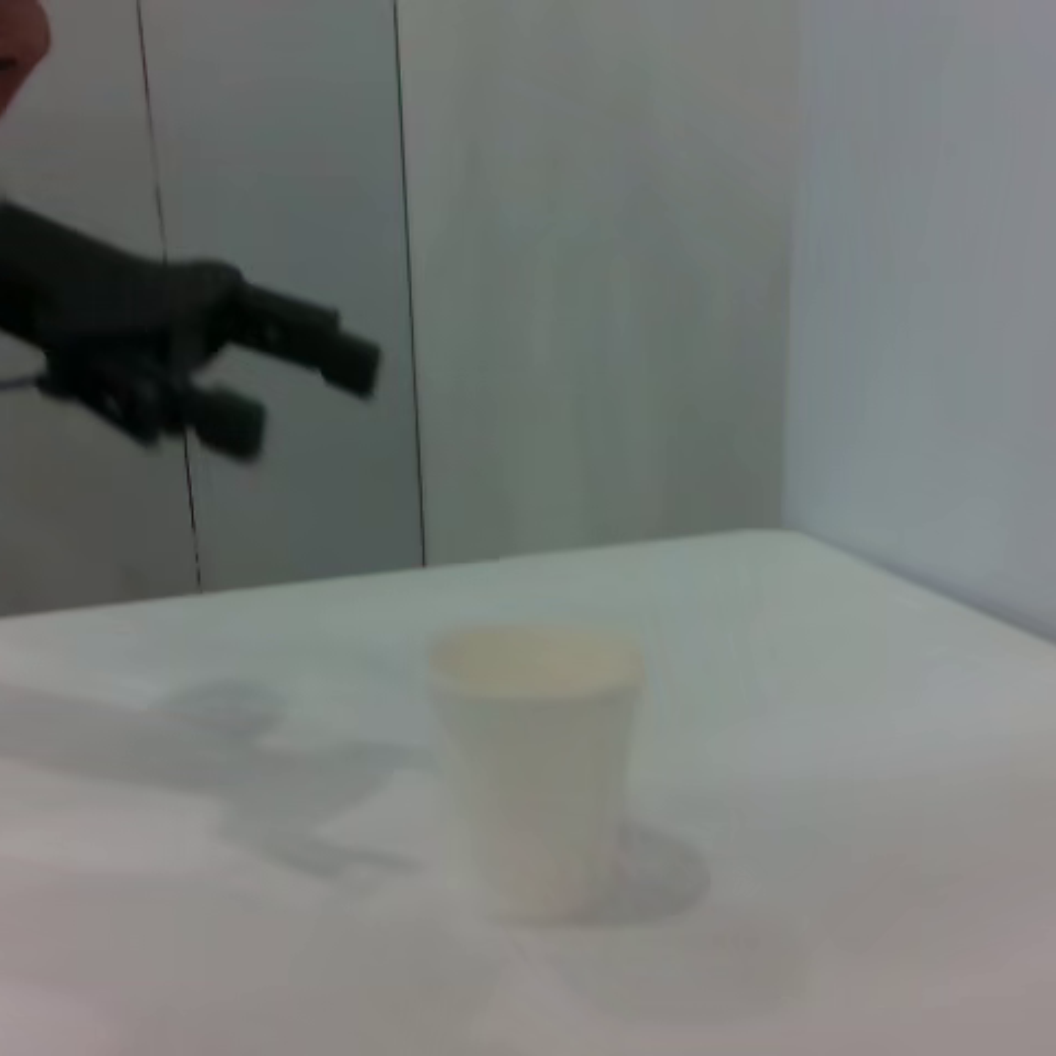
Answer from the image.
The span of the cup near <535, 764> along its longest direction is 9.6 cm.
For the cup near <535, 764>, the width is 5.8 cm.
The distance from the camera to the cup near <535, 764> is 40.5 cm.
